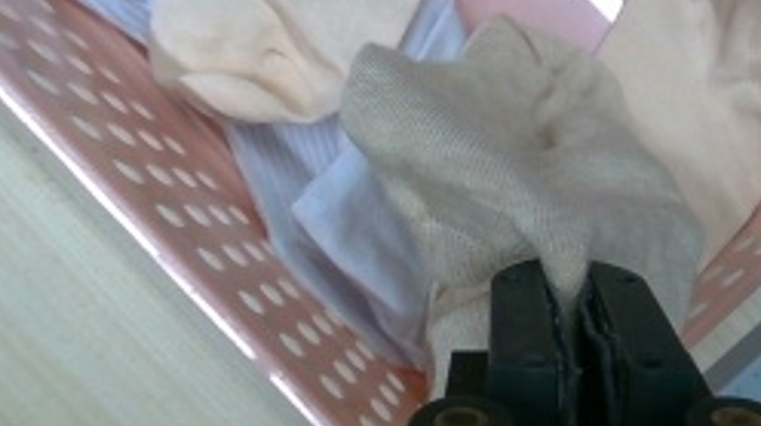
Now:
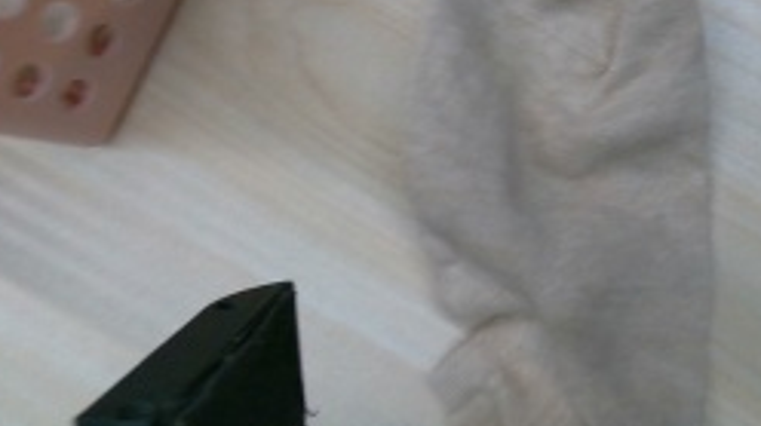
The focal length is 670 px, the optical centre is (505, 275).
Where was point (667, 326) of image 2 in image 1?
out of view
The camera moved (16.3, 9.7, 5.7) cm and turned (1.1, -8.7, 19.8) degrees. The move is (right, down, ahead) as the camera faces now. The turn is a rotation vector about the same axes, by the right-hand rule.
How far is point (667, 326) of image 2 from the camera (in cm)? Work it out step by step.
In image 1: out of view, so can't triangulate
Depth ≈ 17.8 cm
